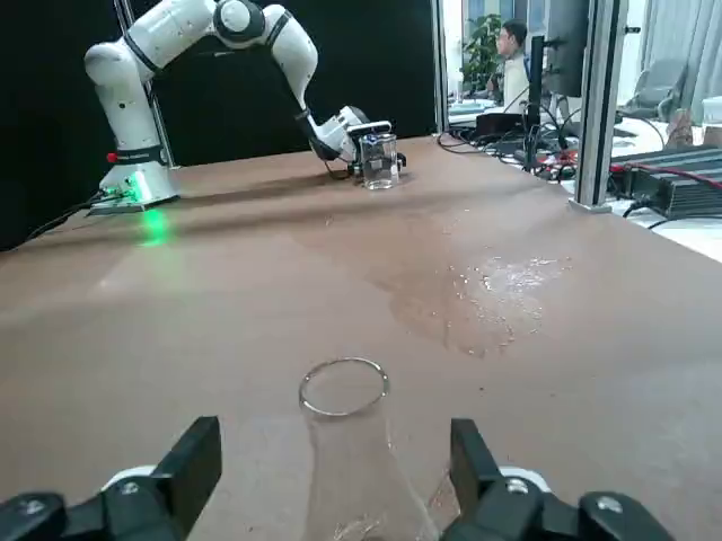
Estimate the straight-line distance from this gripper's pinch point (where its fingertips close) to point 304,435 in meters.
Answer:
0.206

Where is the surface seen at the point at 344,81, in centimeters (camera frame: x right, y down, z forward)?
(-7.2, -76.5, 174.5)

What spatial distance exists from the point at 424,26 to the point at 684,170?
128.5 cm

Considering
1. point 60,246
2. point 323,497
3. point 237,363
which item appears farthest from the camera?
point 60,246

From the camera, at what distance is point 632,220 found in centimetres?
70.6

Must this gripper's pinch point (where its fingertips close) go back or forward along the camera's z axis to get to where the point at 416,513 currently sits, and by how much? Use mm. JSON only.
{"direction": "forward", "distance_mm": 116}

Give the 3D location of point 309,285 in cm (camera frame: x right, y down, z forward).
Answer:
(-7.2, 1.8, 60.0)

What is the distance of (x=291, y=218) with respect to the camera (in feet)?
3.031

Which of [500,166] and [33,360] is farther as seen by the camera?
[500,166]

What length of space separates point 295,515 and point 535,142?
3.672 ft

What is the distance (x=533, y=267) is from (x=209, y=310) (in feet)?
1.400

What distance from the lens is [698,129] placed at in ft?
3.054

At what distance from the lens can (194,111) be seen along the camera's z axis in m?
1.747

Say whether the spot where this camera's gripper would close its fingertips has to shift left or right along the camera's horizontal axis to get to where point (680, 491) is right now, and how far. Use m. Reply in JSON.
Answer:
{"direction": "right", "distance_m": 0.203}

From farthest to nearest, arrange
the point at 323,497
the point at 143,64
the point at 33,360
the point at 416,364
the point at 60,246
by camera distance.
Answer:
the point at 143,64 → the point at 60,246 → the point at 33,360 → the point at 416,364 → the point at 323,497

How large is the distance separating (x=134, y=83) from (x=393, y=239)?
0.790 meters

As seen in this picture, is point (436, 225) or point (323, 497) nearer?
point (323, 497)

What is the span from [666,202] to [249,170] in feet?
4.168

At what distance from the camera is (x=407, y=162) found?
4.499 feet

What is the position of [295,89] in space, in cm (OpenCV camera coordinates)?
(-17.6, -47.7, 113.5)

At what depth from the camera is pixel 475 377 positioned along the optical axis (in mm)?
386

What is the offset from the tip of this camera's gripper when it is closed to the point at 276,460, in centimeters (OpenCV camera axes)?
(-5.5, 8.5, 16.7)

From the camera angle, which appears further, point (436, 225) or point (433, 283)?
point (436, 225)

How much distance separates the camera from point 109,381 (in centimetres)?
44.0

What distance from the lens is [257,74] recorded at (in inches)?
67.34

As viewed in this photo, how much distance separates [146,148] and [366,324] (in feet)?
3.101

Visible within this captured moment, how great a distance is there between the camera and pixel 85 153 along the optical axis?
4.015 ft
